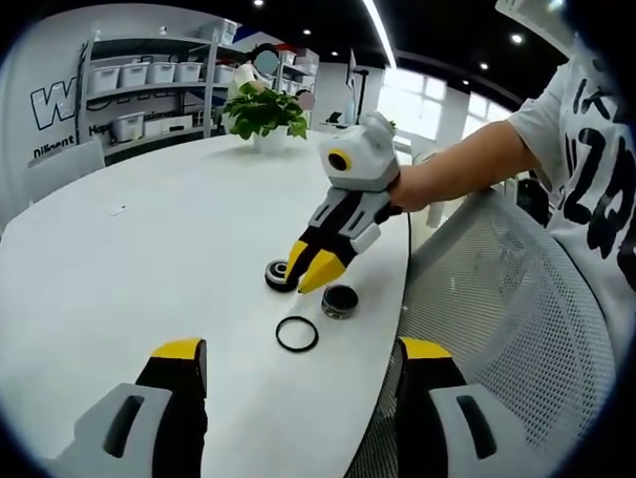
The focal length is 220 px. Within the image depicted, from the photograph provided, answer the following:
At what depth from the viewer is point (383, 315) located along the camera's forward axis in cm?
25.7

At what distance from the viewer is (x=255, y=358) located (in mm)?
188

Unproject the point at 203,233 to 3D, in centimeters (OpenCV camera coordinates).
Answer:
(-19.4, -0.9, 34.2)

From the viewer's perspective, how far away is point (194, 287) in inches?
9.67

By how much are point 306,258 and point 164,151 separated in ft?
3.461

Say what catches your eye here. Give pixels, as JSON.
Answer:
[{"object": "mesh chair", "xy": [492, 300]}, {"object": "ring", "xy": [298, 334]}]

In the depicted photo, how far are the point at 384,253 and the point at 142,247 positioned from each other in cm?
41.3

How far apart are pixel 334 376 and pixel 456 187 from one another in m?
0.275

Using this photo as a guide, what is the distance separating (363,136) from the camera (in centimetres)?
19.9

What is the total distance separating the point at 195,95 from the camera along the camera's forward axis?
1.994m

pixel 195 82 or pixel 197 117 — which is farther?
pixel 197 117

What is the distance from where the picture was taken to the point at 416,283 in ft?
1.112

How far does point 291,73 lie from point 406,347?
14.449 feet

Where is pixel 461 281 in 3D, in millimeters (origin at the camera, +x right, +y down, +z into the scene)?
(190, 55, 248)

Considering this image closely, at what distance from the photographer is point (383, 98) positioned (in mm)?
4164

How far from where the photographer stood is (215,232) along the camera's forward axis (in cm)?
34.9

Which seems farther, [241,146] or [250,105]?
[241,146]

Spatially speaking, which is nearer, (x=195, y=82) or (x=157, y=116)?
(x=195, y=82)
